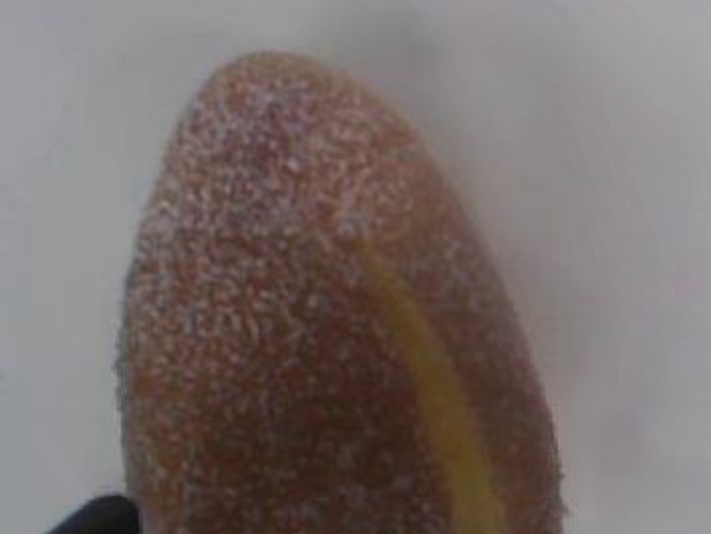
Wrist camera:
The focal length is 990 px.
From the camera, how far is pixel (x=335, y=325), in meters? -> 0.127 m
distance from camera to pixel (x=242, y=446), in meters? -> 0.125 m
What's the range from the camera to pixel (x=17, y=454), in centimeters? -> 19.0 cm
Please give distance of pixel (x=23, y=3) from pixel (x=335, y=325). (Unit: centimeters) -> 8.7 cm
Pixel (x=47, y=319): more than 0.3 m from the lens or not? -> No
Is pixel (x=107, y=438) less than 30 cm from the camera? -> Yes
